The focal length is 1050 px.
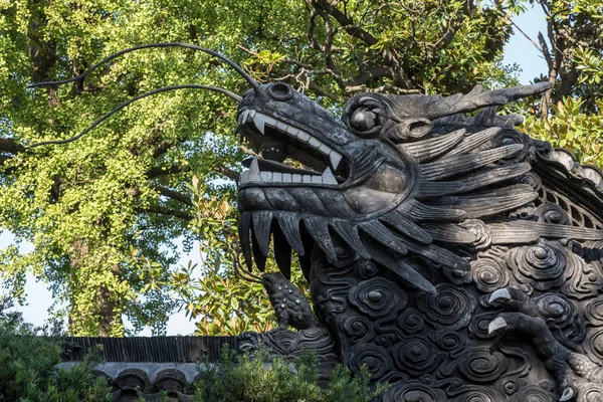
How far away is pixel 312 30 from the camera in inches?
552

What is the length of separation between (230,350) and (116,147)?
12298 mm

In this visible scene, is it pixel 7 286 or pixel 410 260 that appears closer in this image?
pixel 410 260

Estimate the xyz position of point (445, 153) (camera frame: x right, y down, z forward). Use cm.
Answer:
(93, -31, 682)

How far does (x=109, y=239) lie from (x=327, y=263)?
11.0m

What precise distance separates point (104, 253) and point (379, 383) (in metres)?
11.2

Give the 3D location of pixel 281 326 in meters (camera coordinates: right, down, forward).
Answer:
(-0.12, 0.77, 6.52)

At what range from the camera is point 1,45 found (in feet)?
62.5

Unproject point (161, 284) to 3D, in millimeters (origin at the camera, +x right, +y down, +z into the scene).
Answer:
(-1791, 1072, 13469)

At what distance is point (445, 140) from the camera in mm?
6836

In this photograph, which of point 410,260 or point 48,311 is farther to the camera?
point 48,311

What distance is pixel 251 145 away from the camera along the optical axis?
23.1ft

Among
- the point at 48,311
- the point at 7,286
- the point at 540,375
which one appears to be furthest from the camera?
the point at 7,286

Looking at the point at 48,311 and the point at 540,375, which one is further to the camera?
the point at 48,311

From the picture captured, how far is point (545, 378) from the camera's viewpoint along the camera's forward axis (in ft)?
20.5

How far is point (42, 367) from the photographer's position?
207 inches

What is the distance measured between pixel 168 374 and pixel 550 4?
9.05 metres

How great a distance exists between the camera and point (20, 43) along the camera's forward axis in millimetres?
20578

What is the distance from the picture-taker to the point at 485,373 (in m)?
6.25

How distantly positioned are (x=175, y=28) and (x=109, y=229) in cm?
375

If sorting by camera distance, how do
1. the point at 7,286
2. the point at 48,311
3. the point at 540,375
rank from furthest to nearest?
the point at 7,286 → the point at 48,311 → the point at 540,375

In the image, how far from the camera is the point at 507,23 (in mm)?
14047

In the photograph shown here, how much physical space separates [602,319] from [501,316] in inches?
26.4
